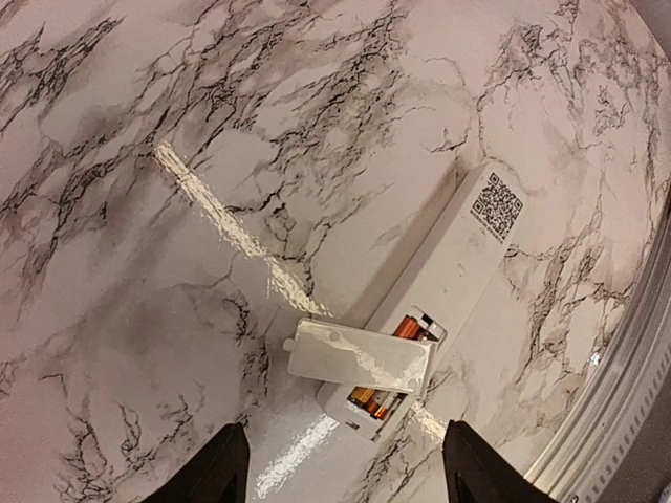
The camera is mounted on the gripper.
Name the horizontal direction in the image that the QR label should be moved to align with the gripper.

Left

Looking at this photo, which direction (right or left) should the gripper shift to line up with the copper battery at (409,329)?

Right

On screen, must the QR label move down or up to reach the copper battery?

Down

